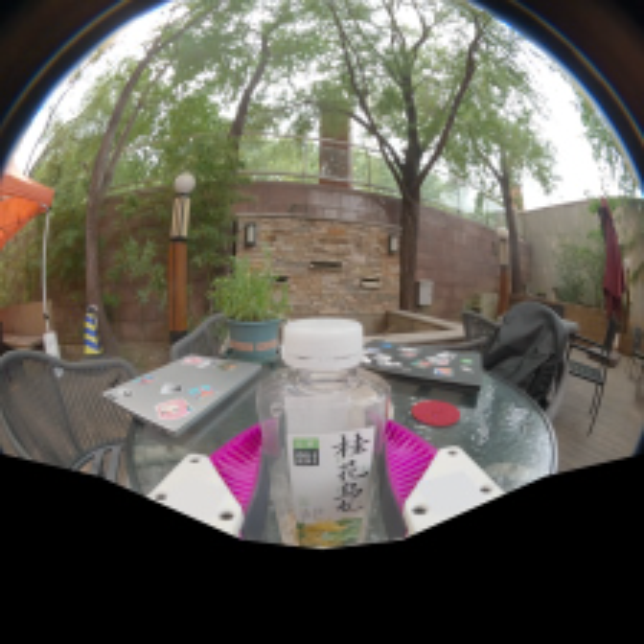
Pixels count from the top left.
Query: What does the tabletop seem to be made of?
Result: Glass
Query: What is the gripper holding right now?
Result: A clear bottle with a white cap
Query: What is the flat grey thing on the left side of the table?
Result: It is a closed laptop with stickers on its lid.
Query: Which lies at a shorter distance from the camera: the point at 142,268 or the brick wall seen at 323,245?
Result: The point at 142,268, by the look of it.
